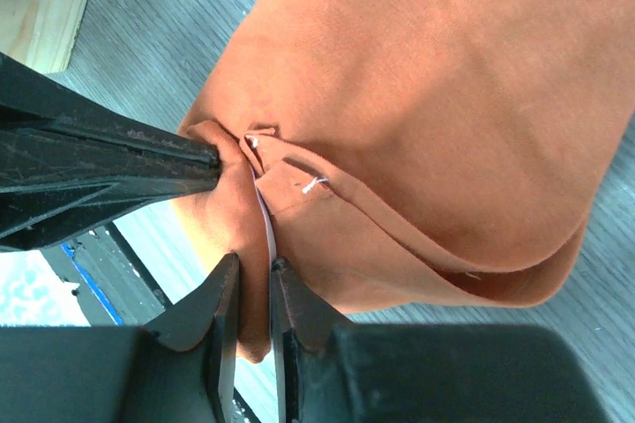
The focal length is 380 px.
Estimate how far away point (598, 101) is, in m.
0.086
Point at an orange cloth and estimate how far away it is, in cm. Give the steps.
Position in the image: (451, 105)
Endpoints: (220, 180), (600, 180)
Span in pixels = 600 - 220 = 380 px
Actual span ≈ 11.1 cm
Distance from the camera = focal length * actual span / span in pixels = 380 * 11.1 / 380 = 11.1 cm
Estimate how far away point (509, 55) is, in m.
0.093
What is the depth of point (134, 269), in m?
0.242
